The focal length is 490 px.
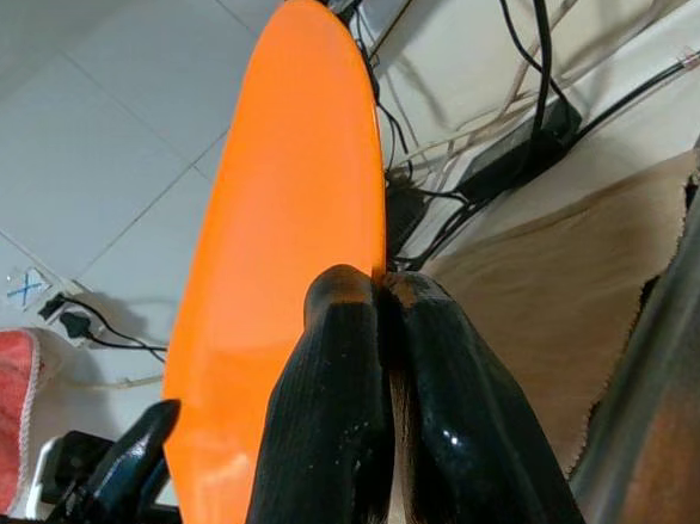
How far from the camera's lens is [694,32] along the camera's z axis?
13.43 inches

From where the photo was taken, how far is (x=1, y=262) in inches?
28.33

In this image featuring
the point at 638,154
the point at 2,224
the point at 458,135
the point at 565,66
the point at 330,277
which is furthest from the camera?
the point at 2,224

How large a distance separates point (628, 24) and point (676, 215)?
0.753ft

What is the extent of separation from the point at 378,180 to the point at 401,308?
35mm

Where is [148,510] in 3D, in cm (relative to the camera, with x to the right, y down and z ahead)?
(-11.7, 14.4, 27.4)

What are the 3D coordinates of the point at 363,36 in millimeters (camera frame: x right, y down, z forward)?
(16, -251, 516)

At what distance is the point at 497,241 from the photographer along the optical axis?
41.2cm

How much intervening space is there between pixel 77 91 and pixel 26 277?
12.78 inches

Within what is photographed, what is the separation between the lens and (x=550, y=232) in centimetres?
34.0

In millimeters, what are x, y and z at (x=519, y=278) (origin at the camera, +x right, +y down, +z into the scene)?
(118, 11, 331)

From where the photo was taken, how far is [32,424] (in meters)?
0.711

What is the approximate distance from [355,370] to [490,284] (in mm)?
316

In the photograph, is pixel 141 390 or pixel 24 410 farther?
pixel 141 390

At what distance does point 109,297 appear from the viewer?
0.766 meters

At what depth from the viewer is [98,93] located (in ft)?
2.618

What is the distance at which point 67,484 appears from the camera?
0.299 m

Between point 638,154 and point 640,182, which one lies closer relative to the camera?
point 640,182

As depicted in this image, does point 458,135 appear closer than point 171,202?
Yes

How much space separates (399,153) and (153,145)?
1.457 feet

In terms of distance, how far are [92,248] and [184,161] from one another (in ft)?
0.702

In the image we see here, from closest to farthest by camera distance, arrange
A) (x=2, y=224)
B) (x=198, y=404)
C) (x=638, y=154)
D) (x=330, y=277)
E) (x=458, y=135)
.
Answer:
(x=330, y=277), (x=198, y=404), (x=638, y=154), (x=458, y=135), (x=2, y=224)

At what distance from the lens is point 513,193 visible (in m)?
0.479
